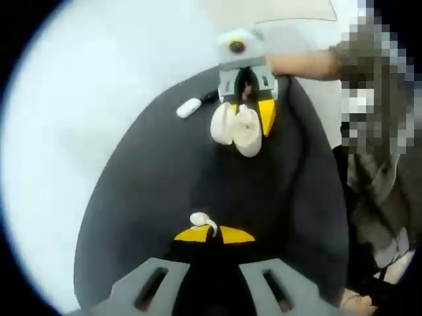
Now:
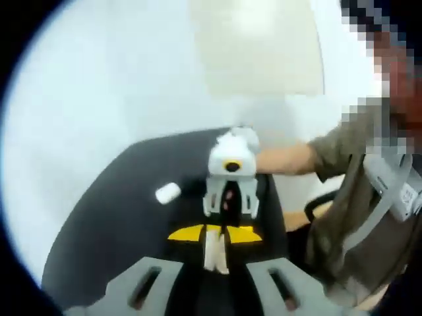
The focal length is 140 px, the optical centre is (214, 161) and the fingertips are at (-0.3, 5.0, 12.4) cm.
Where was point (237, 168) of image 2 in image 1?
[243, 48]
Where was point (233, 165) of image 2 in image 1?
[238, 44]
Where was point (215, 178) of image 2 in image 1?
[226, 67]
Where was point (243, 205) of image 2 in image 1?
[260, 84]
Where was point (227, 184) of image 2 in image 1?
[241, 73]
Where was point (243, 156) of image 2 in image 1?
[244, 33]
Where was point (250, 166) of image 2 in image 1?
[256, 44]
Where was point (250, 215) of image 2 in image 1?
[270, 91]
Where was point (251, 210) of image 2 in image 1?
[270, 87]
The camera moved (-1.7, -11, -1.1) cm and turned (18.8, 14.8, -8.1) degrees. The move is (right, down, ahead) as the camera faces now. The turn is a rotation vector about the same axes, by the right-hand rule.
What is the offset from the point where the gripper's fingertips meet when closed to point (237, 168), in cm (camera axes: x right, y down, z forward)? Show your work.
In image 1: (243, 48)
Lens distortion: too large to triangulate
Estimated depth: about 20.7 cm
Right of the camera = (x - centre x) * depth / focal length = (237 - 214) * 20.7 / 140 = 3.4 cm
Down from the camera = (y - centre y) * depth / focal length = (168 - 161) * 20.7 / 140 = 1.0 cm
From the fingertips = (right, down, depth) - fingertips = (3.4, 1.0, 20.7) - (-0.3, 5.0, 12.4) = (3.7, -4.0, 8.3) cm
Would closing now pinch that exact spot? no
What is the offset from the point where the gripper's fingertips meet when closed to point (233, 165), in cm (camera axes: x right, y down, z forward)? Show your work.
In image 1: (238, 44)
Lens distortion: too large to triangulate
Estimated depth: about 20.4 cm
Right of the camera = (x - centre x) * depth / focal length = (233 - 214) * 20.4 / 140 = 2.8 cm
Down from the camera = (y - centre y) * depth / focal length = (165 - 161) * 20.4 / 140 = 0.6 cm
From the fingertips = (right, down, depth) - fingertips = (2.8, 0.6, 20.4) - (-0.3, 5.0, 12.4) = (3.1, -4.4, 8.0) cm
Would closing now pinch that exact spot? no
